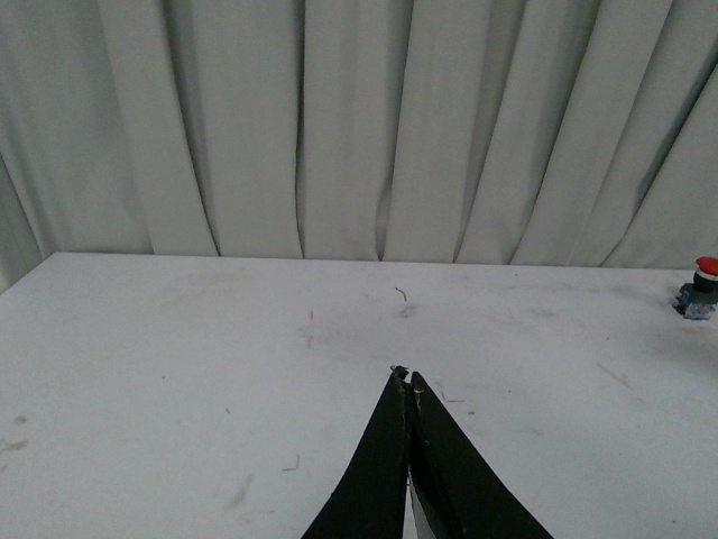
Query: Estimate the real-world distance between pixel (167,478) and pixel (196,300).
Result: 25.5cm
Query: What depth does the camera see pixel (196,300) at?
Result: 56.5cm
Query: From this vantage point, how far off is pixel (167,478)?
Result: 35.2cm
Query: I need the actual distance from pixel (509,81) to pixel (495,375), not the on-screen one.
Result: 32.5cm
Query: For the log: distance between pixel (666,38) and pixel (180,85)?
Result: 54.5cm
